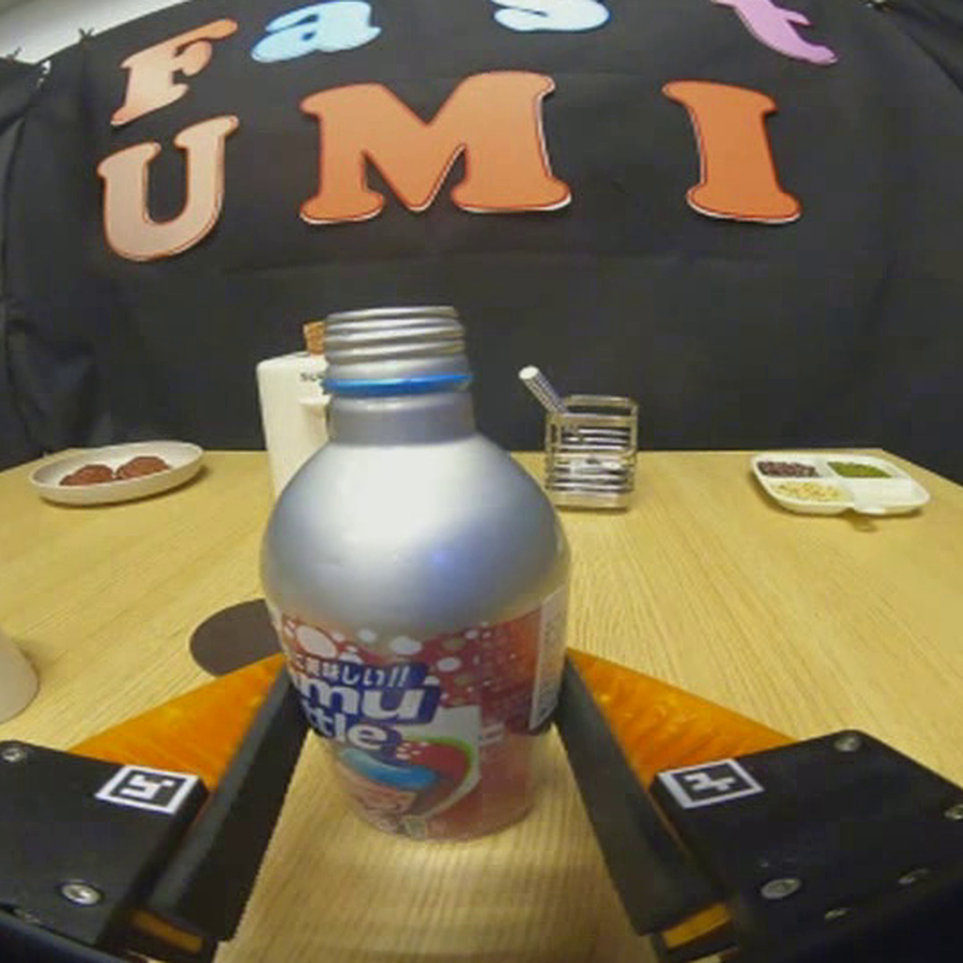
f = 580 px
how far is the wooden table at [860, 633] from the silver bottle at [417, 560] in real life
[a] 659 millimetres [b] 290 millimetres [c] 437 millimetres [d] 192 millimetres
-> [b] 290 millimetres
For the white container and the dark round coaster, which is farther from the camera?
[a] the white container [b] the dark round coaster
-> [a] the white container
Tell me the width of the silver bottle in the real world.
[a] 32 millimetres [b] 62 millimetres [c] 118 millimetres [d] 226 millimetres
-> [b] 62 millimetres
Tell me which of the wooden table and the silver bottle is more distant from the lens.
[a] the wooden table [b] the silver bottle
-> [a] the wooden table
